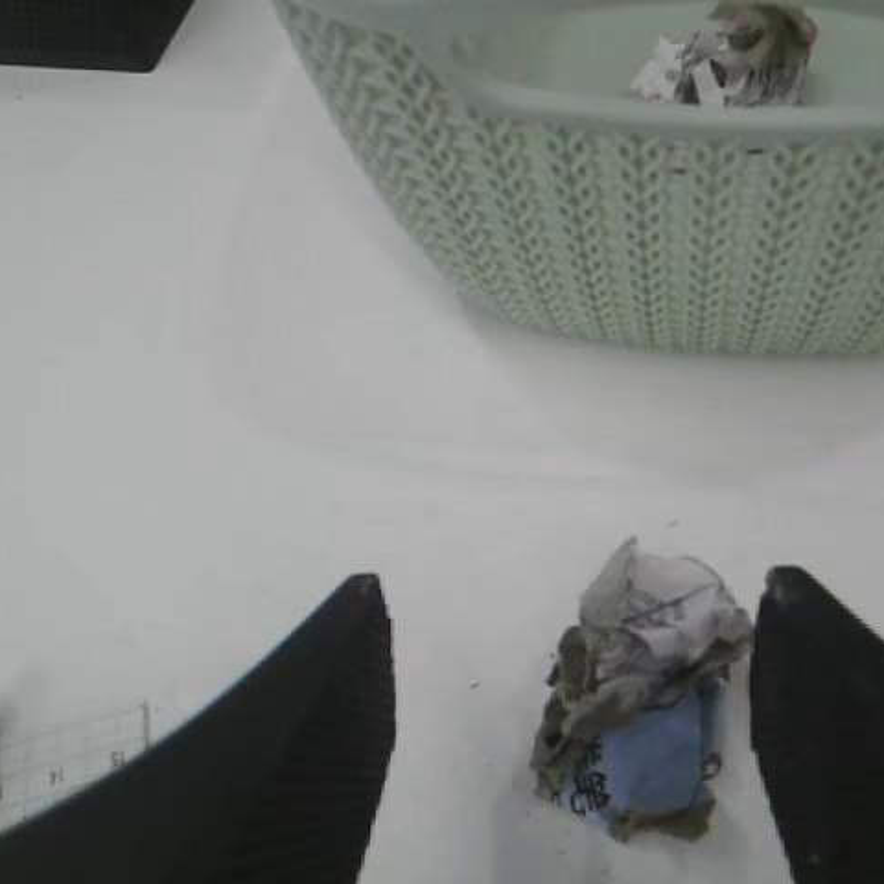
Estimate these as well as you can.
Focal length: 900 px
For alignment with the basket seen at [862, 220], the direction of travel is right.
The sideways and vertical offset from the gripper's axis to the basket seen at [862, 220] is 0.045 m right and 0.042 m up.
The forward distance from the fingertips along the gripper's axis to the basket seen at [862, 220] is 0.034 m.
